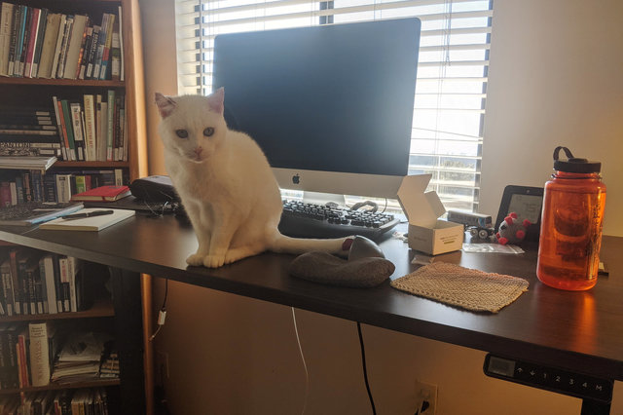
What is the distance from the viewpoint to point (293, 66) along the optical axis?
1.13 metres

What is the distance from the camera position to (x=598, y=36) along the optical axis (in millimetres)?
1037

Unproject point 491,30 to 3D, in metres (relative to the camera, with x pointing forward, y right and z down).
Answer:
(1.20, 0.52, -0.52)

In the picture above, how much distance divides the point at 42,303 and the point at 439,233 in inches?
59.3

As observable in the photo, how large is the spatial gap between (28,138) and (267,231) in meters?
1.30

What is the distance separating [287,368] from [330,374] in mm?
180

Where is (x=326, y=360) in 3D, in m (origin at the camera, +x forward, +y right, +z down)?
(1.44, 0.05, 0.54)

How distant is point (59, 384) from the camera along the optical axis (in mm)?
1554

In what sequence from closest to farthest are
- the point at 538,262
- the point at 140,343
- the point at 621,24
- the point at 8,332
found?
the point at 538,262
the point at 621,24
the point at 140,343
the point at 8,332

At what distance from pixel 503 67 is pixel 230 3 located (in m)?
1.11

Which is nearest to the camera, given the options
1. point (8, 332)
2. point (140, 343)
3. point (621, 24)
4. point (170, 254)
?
point (170, 254)

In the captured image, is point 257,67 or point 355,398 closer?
point 257,67

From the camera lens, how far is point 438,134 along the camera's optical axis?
1.36 meters

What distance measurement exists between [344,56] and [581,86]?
24.6 inches

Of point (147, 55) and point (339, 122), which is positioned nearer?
point (339, 122)

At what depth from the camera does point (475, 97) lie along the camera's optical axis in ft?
4.23

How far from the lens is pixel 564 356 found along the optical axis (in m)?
0.45

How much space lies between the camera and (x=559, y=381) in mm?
481

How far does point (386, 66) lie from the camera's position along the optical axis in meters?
1.01

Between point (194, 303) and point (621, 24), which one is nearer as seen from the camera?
point (621, 24)

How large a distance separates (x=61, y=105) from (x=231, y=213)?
1.21 meters

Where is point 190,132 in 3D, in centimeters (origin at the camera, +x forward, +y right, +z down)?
(72, -21, -13)

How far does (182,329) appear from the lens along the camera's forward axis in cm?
180
